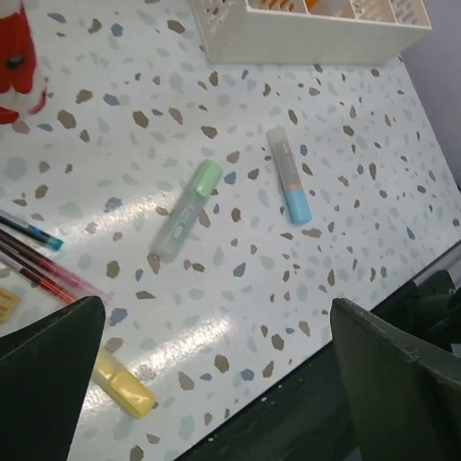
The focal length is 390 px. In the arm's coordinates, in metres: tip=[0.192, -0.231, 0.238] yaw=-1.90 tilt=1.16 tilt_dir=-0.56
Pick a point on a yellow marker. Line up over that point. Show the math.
Yellow marker: at (112, 376)
Spot straight below the gripper: (101, 325)
Offset right in the picture: about 0.009 m
Offset up in the picture: about -0.041 m
Picture right, in the arm's axes = (cos(yaw), sin(yaw)) = (cos(-1.90), sin(-1.90)) = (-0.323, -0.946)
Picture up, in the arm's axes = (-sin(yaw), cos(yaw)) = (0.946, -0.323)
Move = offset right * picture right + offset up * picture up = 0.009 * (-0.323, -0.946) + (-0.041) * (0.946, -0.323) = (-0.042, 0.005) m
New position = tip + move = (0.192, -0.231) + (-0.042, 0.005) = (0.150, -0.226) m
Length of the move = sqrt((-0.042)^2 + 0.005^2) = 0.042 m
Lined up already (within 0.02 m)? 0.042 >= 0.02, so no
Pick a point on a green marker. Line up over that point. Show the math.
Green marker: at (167, 244)
Spot straight below the gripper: (101, 325)
Offset right in the picture: about 0.051 m
Offset up in the picture: about 0.077 m
Picture right, in the arm's axes = (cos(yaw), sin(yaw)) = (cos(-1.90), sin(-1.90)) = (-0.323, -0.946)
Picture up, in the arm's axes = (-sin(yaw), cos(yaw)) = (0.946, -0.323)
Move = offset right * picture right + offset up * picture up = 0.051 * (-0.323, -0.946) + 0.077 * (0.946, -0.323) = (0.056, -0.073) m
New position = tip + move = (0.192, -0.231) + (0.056, -0.073) = (0.248, -0.304) m
Length of the move = sqrt(0.056^2 + (-0.073)^2) = 0.092 m
Lined up already (within 0.02 m)? 0.092 >= 0.02, so no
